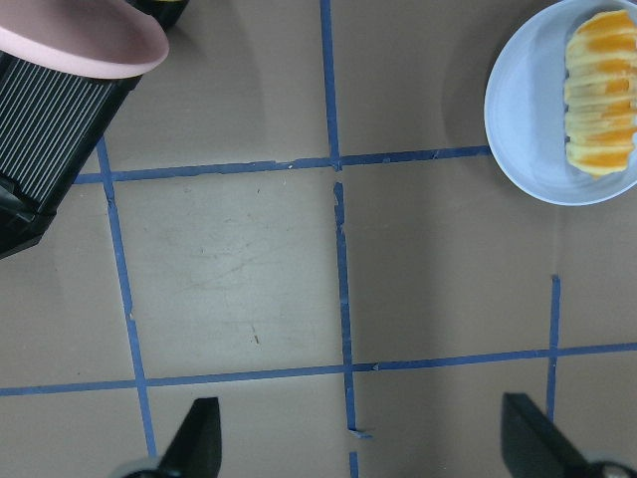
<question>how much sideways and how much vertical for the gripper to target the pink plate at 96,39
(Unit: centimeters) Use a full sentence.</question>
<answer>The sideways and vertical offset from the gripper's axis to the pink plate at 96,39 is 18.9 cm left and 19.0 cm up.</answer>
<question>Still short of the pink plate at 96,39 after the jaws advance 11 cm straight ahead? True or false?</question>
<answer>True</answer>
